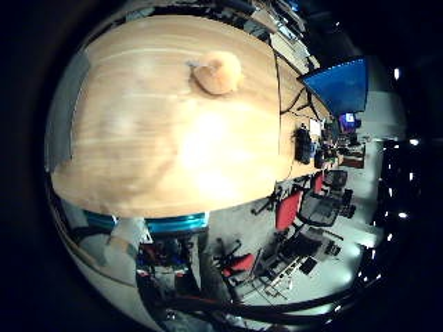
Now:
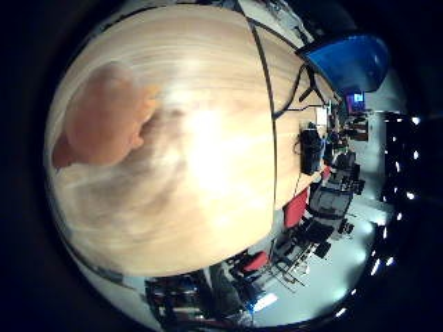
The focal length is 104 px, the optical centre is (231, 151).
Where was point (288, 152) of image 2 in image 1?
[287, 140]
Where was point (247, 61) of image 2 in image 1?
[271, 79]
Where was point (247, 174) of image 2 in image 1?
[265, 132]
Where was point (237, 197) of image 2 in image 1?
[259, 143]
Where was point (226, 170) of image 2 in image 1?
[256, 124]
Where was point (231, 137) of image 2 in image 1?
[261, 110]
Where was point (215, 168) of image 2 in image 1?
[252, 120]
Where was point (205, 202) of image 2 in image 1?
[244, 137]
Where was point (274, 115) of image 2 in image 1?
[281, 112]
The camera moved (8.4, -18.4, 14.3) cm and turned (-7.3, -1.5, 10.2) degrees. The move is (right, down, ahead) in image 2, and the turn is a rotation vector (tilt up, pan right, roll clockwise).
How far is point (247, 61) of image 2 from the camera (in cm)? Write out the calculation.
In image 1: (271, 79)
Lens distortion: too large to triangulate
Estimated depth ≈ 17.7 cm
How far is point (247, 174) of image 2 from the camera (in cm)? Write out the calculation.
In image 1: (265, 132)
Lens distortion: small
Without the rotation = (265, 132) rotated by (7.3, 1.5, -10.2) degrees = (264, 111)
Parallax in y = 111 − 174 = -63 px
Pixels from centre = 111 − 151 = -40 px
Depth = (focal length × move down − pixels from centre × move ahead) / parallax = (104 × (-18.4) − (-40) × 14.3) / (-63) = (-1913.6 − (-572)) / (-63) = -1341.6 / (-63) = 21.3 cm
